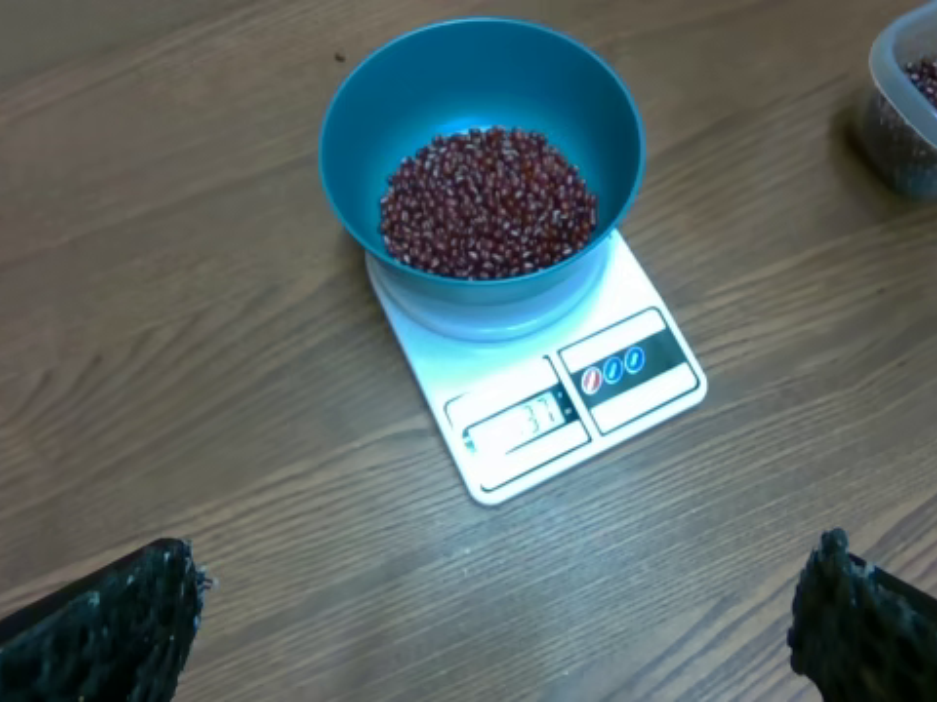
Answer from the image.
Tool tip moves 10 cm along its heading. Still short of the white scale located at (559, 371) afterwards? yes
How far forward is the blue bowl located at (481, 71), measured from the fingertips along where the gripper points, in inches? 13.4 in
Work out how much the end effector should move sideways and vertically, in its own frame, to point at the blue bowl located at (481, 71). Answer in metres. left: 0.016 m; up: 0.057 m
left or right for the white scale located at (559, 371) right
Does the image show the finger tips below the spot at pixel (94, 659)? no
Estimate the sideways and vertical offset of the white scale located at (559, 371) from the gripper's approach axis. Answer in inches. right: 1.2 in; down: 3.9 in
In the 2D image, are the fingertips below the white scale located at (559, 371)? yes
